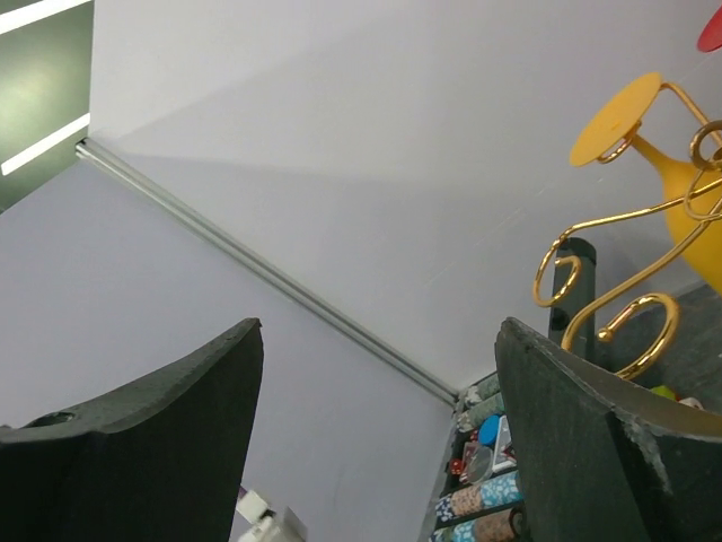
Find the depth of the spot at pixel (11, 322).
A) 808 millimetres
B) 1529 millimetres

A

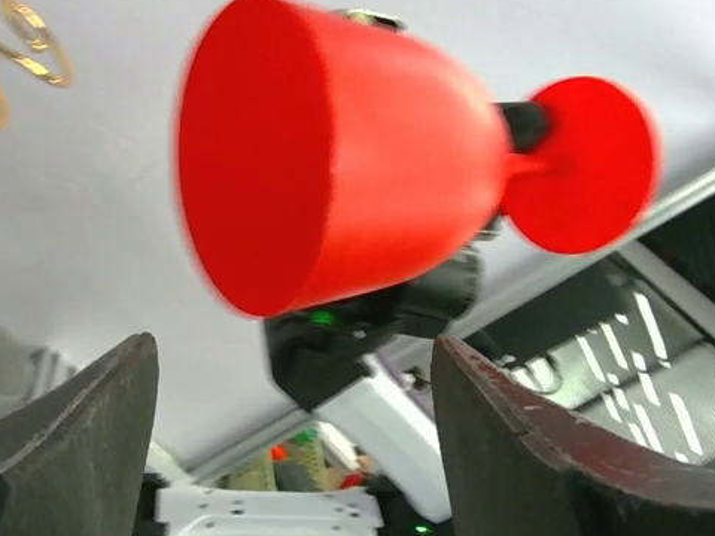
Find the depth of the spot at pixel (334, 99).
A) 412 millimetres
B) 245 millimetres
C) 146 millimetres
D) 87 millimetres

C

